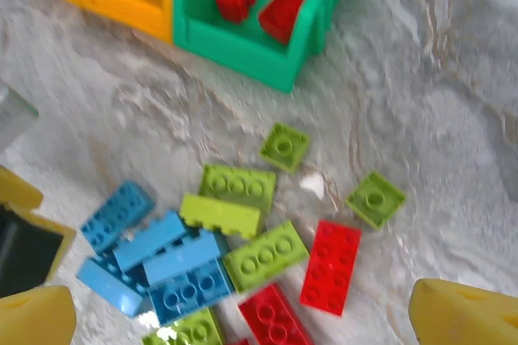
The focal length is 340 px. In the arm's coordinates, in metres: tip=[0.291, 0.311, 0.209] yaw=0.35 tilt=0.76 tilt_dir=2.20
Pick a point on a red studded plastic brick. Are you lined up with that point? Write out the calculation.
Red studded plastic brick: pixel (337, 242)
Going straight down, the gripper lands at: (303, 277)
Error right in the image: about 0.028 m
Error up in the image: about 0.024 m
Image right, in the arm's axes = (cos(yaw), sin(yaw)) = (cos(0.35), sin(0.35)) = (0.939, 0.343)
Image up, in the arm's axes = (-sin(yaw), cos(yaw)) = (-0.343, 0.939)
Move = error right * image right + error up * image up = 0.028 * (0.939, 0.343) + 0.024 * (-0.343, 0.939) = (0.018, 0.032) m
Target = tip + move = (0.291, 0.311) + (0.018, 0.032) = (0.309, 0.343) m
Length of the move = sqrt(0.018^2 + 0.032^2) = 0.037 m
Lined up (within 0.02 m)? 0.037 >= 0.02, so no
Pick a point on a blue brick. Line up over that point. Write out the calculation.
Blue brick: pixel (126, 207)
Going straight down, the gripper lands at: (303, 277)
Error right in the image: about -0.147 m
Error up in the image: about 0.061 m
Image right, in the arm's axes = (cos(yaw), sin(yaw)) = (cos(0.35), sin(0.35)) = (0.939, 0.343)
Image up, in the arm's axes = (-sin(yaw), cos(yaw)) = (-0.343, 0.939)
Move = error right * image right + error up * image up = -0.147 * (0.939, 0.343) + 0.061 * (-0.343, 0.939) = (-0.159, 0.007) m
Target = tip + move = (0.291, 0.311) + (-0.159, 0.007) = (0.132, 0.318) m
Length of the move = sqrt((-0.159)^2 + 0.007^2) = 0.159 m
Lined up before moving (within 0.02 m)? 0.159 >= 0.02, so no
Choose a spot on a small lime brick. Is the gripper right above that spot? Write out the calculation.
Small lime brick: pixel (376, 199)
Going straight down, the gripper lands at: (303, 277)
Error right in the image: about 0.059 m
Error up in the image: about 0.054 m
Image right, in the arm's axes = (cos(yaw), sin(yaw)) = (cos(0.35), sin(0.35)) = (0.939, 0.343)
Image up, in the arm's axes = (-sin(yaw), cos(yaw)) = (-0.343, 0.939)
Move = error right * image right + error up * image up = 0.059 * (0.939, 0.343) + 0.054 * (-0.343, 0.939) = (0.037, 0.071) m
Target = tip + move = (0.291, 0.311) + (0.037, 0.071) = (0.328, 0.382) m
Length of the move = sqrt(0.037^2 + 0.071^2) = 0.080 m
Lined up (within 0.02 m)? 0.080 >= 0.02, so no
